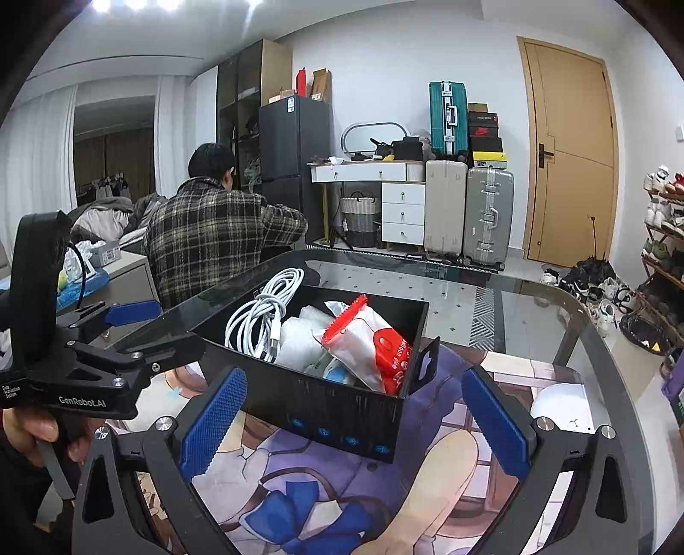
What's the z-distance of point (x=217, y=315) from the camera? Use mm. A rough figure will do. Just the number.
212
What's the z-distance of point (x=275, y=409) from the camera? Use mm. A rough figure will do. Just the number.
180
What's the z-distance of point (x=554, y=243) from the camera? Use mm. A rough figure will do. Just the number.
1787
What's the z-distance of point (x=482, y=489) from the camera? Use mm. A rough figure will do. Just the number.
130
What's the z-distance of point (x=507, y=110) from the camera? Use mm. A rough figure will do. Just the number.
1497
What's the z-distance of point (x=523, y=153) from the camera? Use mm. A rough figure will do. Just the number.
1613
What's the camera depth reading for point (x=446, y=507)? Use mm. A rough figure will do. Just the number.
123
